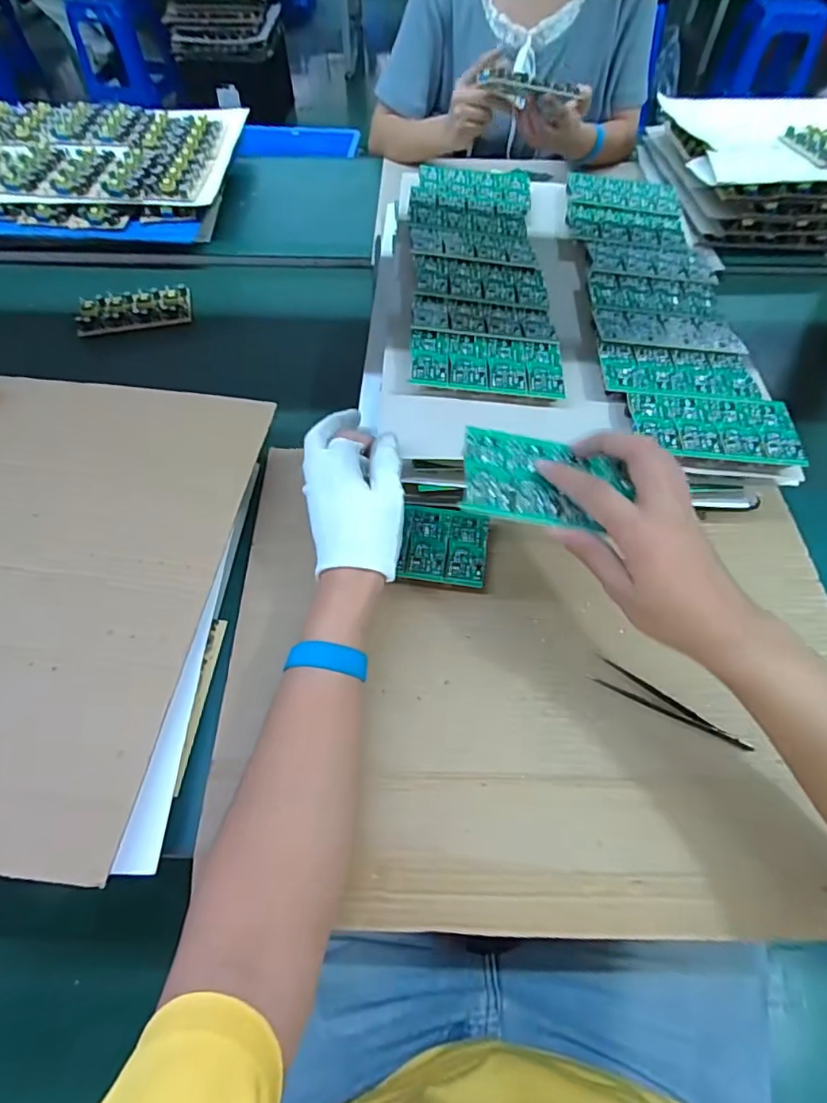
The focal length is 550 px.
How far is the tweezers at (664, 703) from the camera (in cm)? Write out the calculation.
Opposite edges: (603, 661), (754, 748)
Real span across the line of sight ~ 13.6 cm
Span in the image = sqrt((754 - 603)**2 + (748 - 661)**2) = 174 px
Depth = focal length * real span / span in the image = 550 * 13.6 / 174 = 43.0 cm
